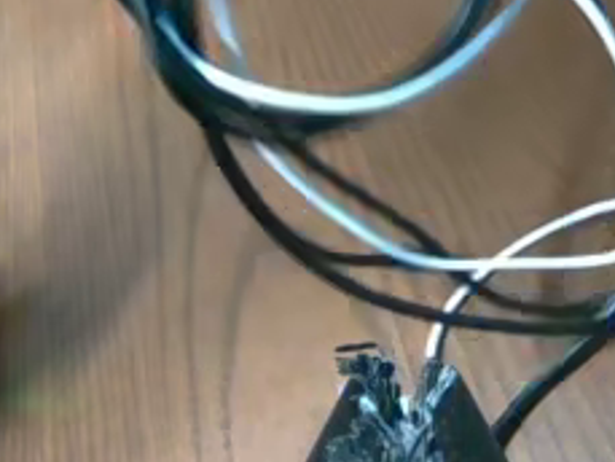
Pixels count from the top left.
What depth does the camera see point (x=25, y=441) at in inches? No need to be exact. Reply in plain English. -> Roughly 16in.
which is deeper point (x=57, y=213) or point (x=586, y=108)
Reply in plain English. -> I think point (x=57, y=213).
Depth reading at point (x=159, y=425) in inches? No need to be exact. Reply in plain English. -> Maybe 14in.
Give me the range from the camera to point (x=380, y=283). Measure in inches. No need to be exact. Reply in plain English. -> Looks like 13in.
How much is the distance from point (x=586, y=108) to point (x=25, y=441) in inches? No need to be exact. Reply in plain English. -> It's about 11in.
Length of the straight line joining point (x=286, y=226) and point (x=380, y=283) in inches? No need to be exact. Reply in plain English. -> My estimate is 2in.
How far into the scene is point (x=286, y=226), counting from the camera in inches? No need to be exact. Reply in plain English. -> About 15in from the camera.
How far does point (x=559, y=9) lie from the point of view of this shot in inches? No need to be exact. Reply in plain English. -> About 14in.
